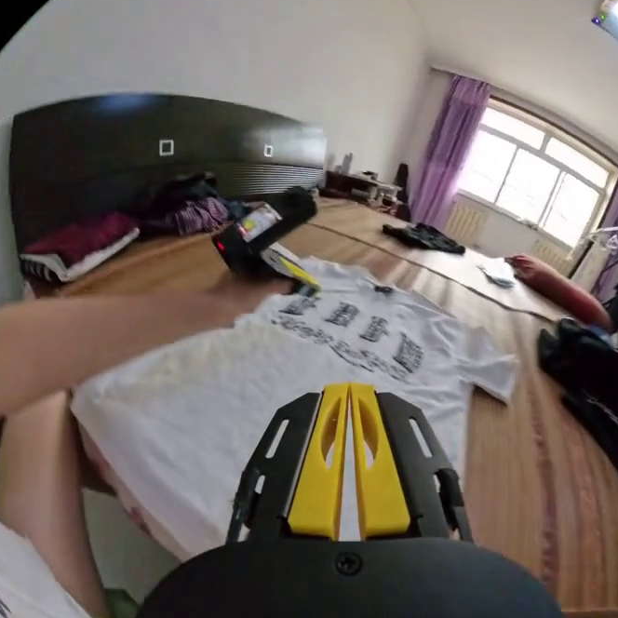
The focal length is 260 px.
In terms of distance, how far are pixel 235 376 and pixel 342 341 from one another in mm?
203

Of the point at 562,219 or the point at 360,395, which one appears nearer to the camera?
the point at 360,395

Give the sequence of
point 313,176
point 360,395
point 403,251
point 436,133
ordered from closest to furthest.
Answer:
point 360,395
point 403,251
point 313,176
point 436,133

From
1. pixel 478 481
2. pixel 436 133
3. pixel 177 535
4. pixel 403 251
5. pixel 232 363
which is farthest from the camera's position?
pixel 436 133

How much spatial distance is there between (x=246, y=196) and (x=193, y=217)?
0.734 m

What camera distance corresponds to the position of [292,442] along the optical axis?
0.257ft

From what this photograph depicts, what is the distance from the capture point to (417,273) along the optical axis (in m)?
0.850

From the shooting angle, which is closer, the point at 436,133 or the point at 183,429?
the point at 183,429

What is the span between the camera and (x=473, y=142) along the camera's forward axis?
2.755 m

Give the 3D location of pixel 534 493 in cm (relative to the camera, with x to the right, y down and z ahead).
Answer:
(32.6, 26.1, 22.1)

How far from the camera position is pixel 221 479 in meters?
0.240

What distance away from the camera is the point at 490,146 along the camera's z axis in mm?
2747

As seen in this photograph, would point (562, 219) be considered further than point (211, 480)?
Yes

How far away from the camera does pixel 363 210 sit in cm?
165.9

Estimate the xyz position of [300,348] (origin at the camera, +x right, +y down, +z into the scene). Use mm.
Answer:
(-16, 66, 443)

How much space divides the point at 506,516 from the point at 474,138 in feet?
13.431

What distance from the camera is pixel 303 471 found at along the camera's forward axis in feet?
0.220

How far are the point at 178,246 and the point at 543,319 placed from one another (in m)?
1.276

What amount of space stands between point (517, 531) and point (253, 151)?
1790mm

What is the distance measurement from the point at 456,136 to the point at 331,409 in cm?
412.8

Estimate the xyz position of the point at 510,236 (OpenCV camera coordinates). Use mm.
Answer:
(2756, -1152, 2952)

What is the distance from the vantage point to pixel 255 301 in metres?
0.552

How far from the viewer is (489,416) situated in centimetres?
35.1
